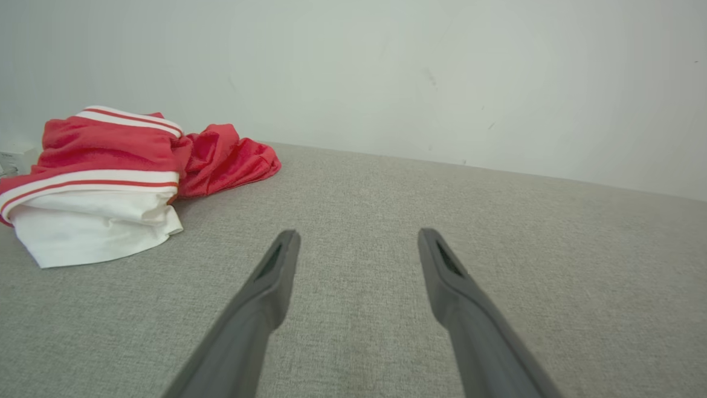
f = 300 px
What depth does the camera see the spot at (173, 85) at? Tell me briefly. From the lens, the spot at (173, 85) is about 64.5 centimetres away.
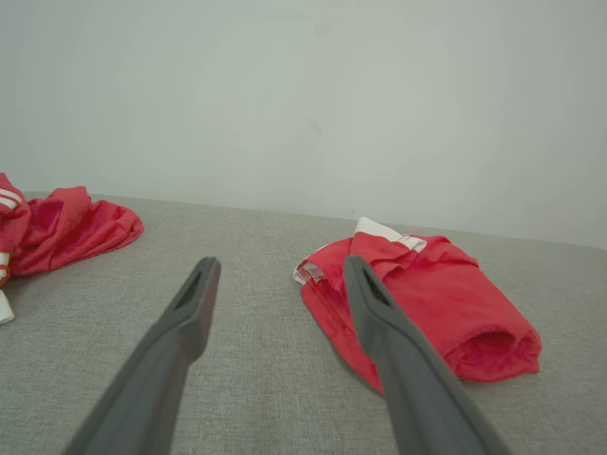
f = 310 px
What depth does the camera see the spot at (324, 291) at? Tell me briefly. From the lens, the spot at (324, 291) is about 24.6 centimetres away.
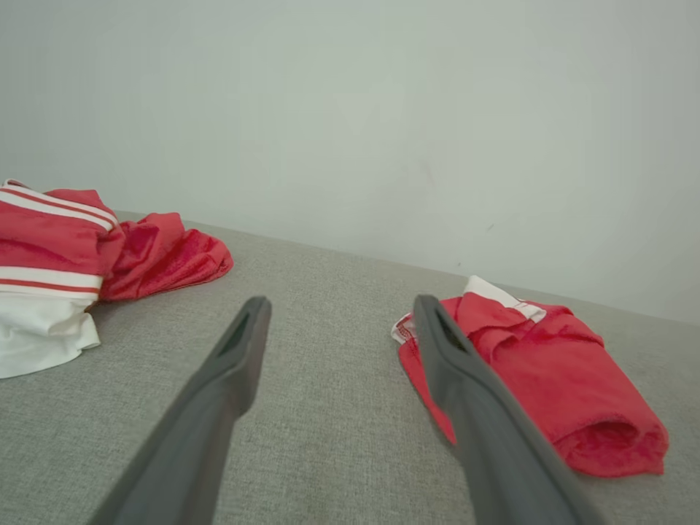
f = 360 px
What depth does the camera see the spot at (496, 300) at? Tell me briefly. From the lens, the spot at (496, 300) is about 27.8 centimetres away.
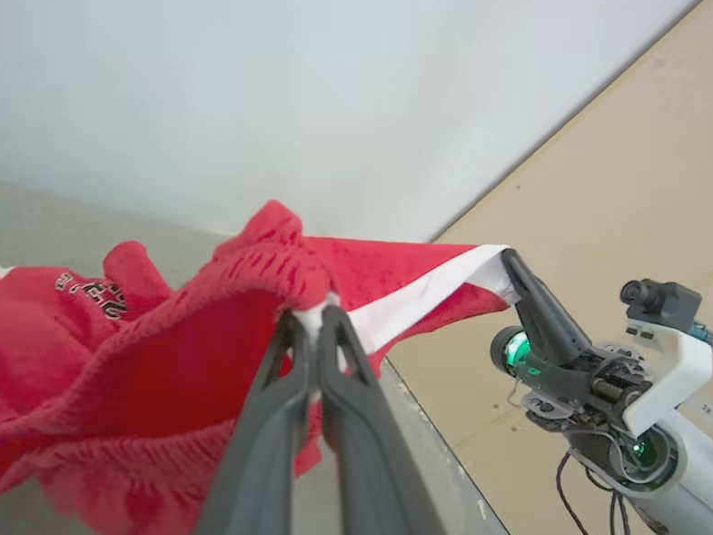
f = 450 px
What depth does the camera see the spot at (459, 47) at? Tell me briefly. From the lens, the spot at (459, 47) is about 57.0 centimetres away.
